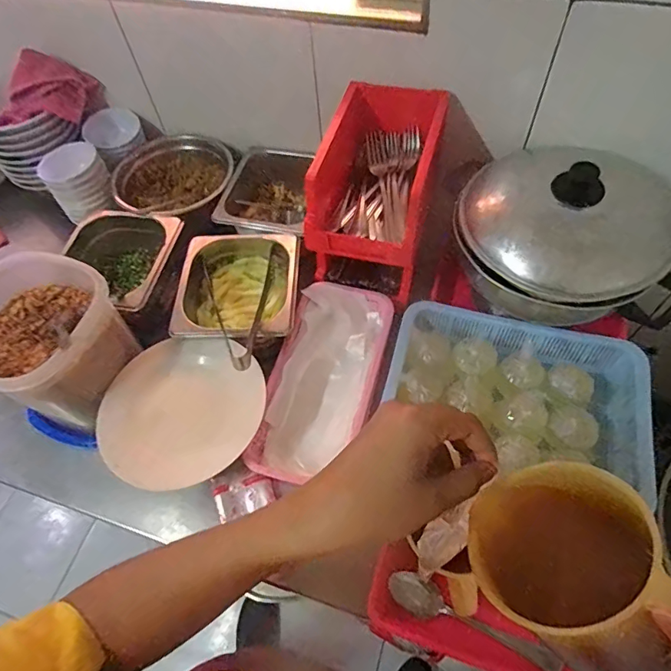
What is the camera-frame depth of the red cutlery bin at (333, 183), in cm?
63.1
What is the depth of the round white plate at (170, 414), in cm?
55.4
